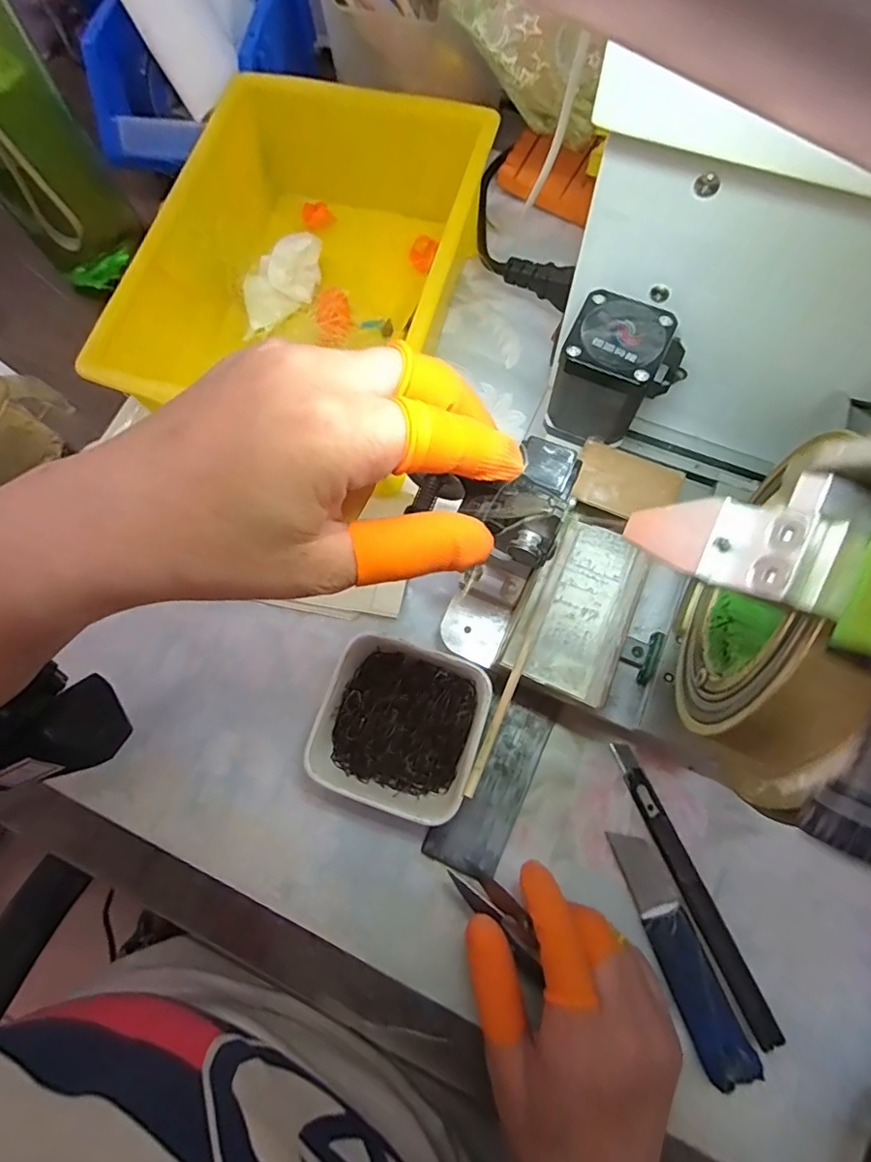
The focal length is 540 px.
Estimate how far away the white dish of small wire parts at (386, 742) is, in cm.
28.5
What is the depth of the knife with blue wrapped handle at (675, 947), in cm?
25.8
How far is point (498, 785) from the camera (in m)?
0.284
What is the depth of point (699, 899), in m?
0.265
